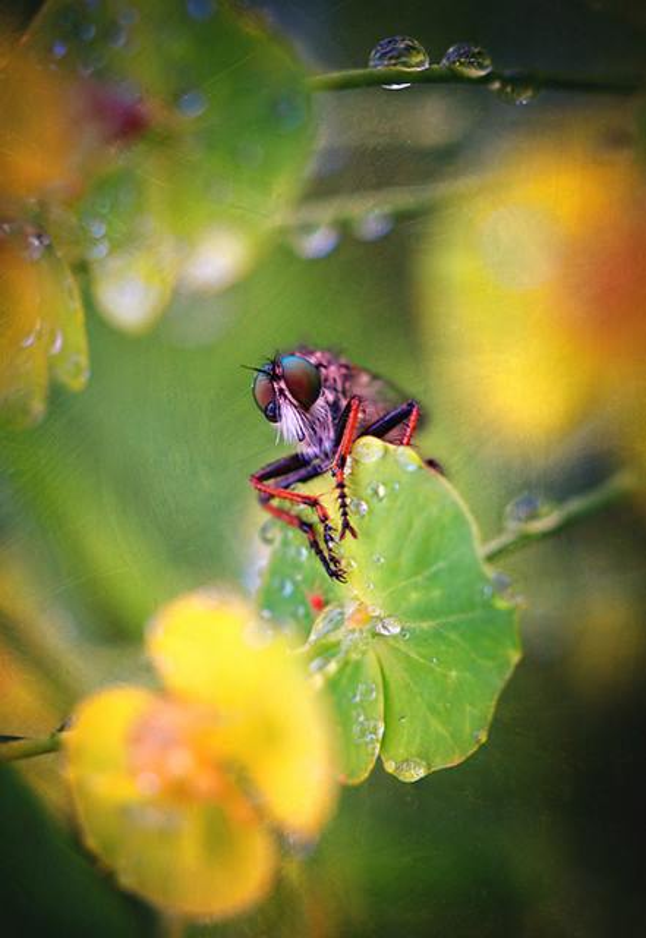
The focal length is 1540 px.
How wide is the green leaf at (405, 620) where the fingers would close on it?
0.009 metres
What's the real length of the green leaf at (405, 620), longest dimension?
0.013 metres
Give me the width of the blurred yellow flower at (202, 761), please.
0.012 metres
Depth to the robber fly, please.
[A] 0.038 metres
[B] 0.064 metres
B
Need depth of the blurred yellow flower at (202, 761) from the camera.
[A] 0.034 metres
[B] 0.066 metres
[C] 0.126 metres
B
